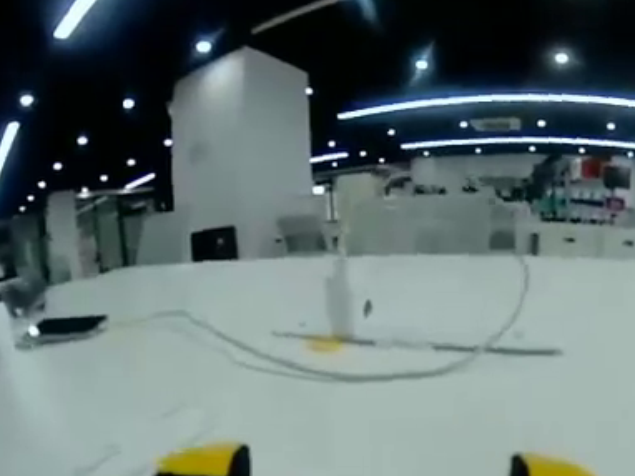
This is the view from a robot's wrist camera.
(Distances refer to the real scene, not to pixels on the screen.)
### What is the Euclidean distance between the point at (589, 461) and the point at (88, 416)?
33.5 cm or so.

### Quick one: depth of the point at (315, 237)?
It's about 266.6 cm away.

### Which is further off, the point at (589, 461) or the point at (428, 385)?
The point at (428, 385) is more distant.

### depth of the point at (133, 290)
Somewhere near 81.5 cm.

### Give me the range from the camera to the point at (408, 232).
About 106.5 cm from the camera.

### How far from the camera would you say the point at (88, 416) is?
I'd estimate 20.7 cm.

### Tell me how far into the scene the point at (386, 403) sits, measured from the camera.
About 20.8 cm.

